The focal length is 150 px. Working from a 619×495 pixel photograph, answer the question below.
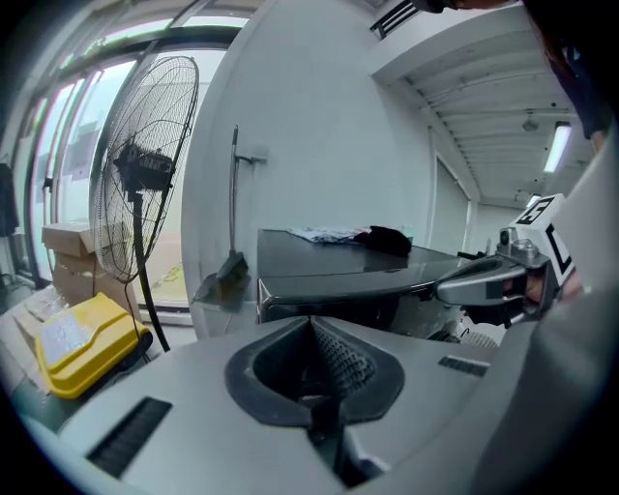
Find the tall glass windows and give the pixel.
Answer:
(69,146)

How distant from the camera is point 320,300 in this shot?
0.115m

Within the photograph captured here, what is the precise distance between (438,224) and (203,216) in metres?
2.904

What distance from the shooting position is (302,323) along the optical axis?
104mm

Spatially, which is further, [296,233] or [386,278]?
[296,233]

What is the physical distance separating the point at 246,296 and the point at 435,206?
2.515 metres

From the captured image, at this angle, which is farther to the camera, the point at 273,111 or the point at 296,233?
the point at 273,111

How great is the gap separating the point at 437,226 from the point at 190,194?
9.585 ft

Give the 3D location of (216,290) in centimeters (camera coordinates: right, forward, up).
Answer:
(-41.1, 57.7, -20.2)

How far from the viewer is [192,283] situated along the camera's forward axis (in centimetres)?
65.5

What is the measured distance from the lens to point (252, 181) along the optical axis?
2.325 ft

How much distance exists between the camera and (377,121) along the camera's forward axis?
0.979 m

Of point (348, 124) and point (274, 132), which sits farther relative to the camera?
point (348, 124)

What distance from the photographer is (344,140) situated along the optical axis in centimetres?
88.8

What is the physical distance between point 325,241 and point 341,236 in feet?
0.165

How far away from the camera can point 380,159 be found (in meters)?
1.058

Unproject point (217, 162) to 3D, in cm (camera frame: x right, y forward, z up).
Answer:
(-45.4, 60.5, 41.3)

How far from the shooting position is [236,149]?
63.3 centimetres
